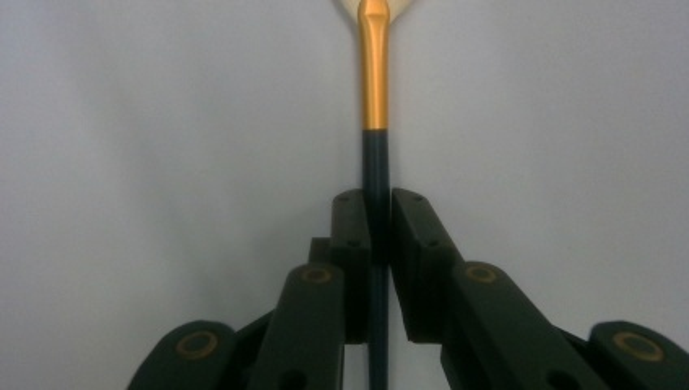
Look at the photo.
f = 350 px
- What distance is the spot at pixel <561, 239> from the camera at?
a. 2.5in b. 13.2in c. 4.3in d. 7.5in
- c
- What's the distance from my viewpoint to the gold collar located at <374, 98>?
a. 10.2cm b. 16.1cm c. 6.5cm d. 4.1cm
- a
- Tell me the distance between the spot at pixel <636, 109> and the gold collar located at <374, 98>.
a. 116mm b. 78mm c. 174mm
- b
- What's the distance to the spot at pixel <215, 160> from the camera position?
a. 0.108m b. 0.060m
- a
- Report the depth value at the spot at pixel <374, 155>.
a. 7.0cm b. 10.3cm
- b
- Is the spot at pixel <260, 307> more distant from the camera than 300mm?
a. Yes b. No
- b
